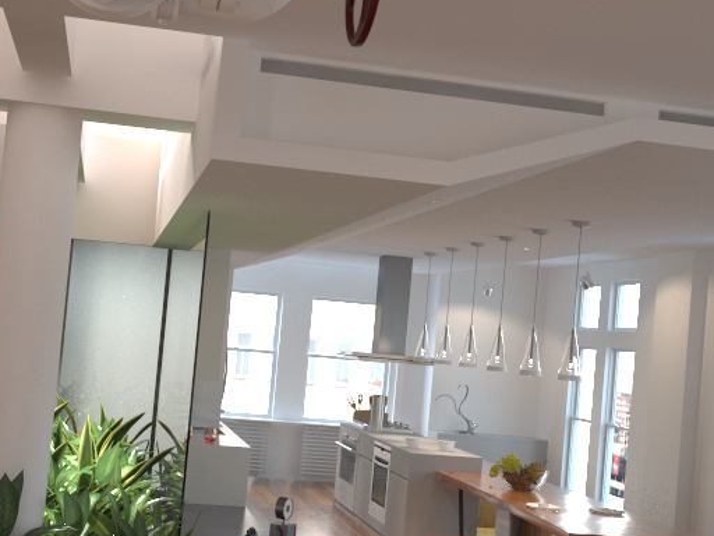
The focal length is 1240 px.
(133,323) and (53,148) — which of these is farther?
(133,323)

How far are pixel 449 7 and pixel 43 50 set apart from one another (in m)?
1.91

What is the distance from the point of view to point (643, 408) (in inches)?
460

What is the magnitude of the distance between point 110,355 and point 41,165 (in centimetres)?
448

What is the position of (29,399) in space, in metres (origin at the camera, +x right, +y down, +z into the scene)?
(-1.42, 0.57, 5.36)

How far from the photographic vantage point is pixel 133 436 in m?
9.71

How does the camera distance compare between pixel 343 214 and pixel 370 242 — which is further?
pixel 370 242

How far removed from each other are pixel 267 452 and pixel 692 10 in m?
11.2

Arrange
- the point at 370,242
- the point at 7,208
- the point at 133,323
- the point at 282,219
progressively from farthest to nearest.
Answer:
1. the point at 370,242
2. the point at 133,323
3. the point at 282,219
4. the point at 7,208

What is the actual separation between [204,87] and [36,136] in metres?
0.80

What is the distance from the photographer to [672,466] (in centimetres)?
1070

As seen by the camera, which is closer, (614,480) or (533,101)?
(533,101)

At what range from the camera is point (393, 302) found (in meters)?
12.0

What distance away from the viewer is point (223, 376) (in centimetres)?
1170

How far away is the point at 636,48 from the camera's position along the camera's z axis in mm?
4085

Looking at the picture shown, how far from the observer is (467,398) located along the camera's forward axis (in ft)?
46.9

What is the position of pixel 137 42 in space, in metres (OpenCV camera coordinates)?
(-0.97, -1.00, 5.49)

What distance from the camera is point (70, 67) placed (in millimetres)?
5227

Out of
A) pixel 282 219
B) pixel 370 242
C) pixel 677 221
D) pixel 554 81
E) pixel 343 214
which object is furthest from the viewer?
pixel 370 242

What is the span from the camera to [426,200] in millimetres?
5647

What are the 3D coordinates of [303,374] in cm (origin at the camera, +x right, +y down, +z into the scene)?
(-63, 125, 1447)

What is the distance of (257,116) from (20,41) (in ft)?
3.30

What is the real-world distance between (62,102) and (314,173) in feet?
4.77
